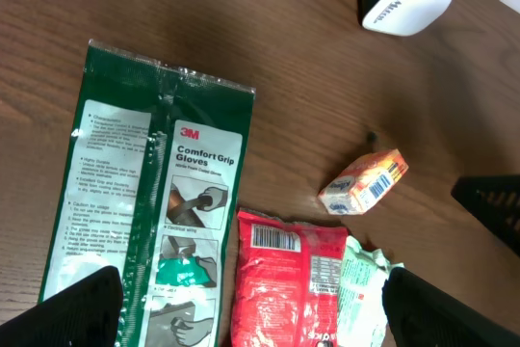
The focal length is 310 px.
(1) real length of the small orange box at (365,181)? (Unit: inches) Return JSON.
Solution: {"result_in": 3.4}
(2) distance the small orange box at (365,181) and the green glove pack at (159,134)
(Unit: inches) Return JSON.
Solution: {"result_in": 7.2}
